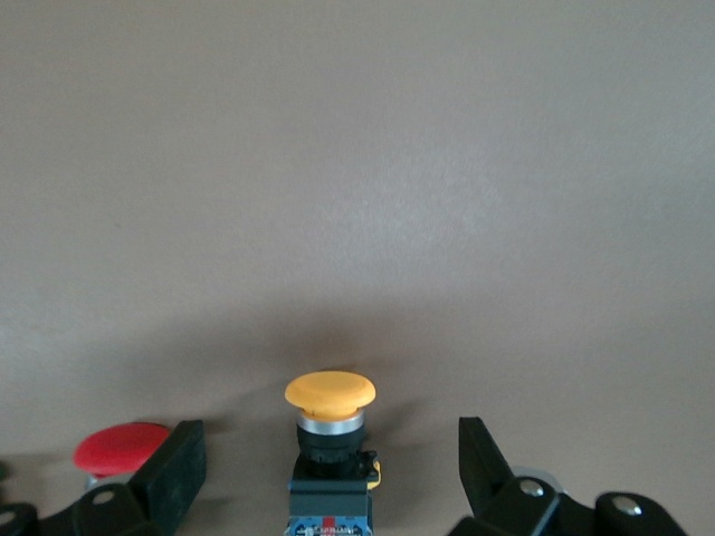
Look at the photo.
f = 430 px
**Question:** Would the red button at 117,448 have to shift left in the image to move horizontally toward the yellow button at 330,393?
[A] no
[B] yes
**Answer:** A

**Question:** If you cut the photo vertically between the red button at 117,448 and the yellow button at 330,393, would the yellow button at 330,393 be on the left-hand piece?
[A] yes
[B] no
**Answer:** B

